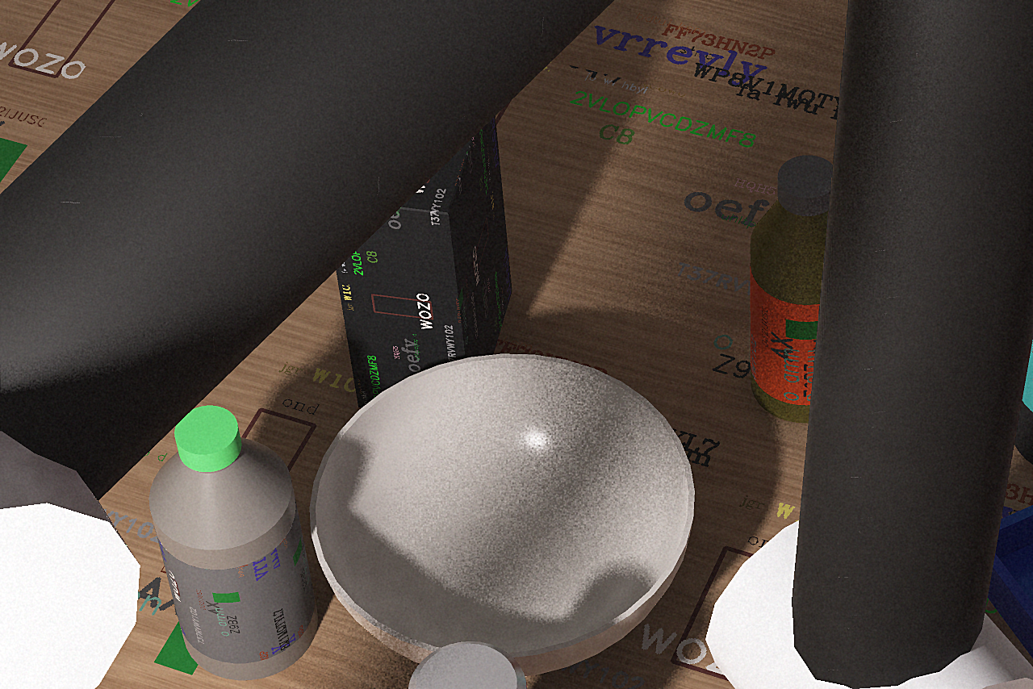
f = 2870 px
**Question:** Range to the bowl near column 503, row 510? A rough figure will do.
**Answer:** 150 cm

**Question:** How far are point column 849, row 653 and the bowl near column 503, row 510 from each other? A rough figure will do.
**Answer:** 33 cm

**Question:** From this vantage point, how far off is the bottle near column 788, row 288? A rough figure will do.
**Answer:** 145 cm

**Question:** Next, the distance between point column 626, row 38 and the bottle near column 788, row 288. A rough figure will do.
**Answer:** 33 cm

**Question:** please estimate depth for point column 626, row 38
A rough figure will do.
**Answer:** 174 cm

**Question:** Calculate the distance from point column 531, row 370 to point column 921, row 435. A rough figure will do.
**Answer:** 43 cm

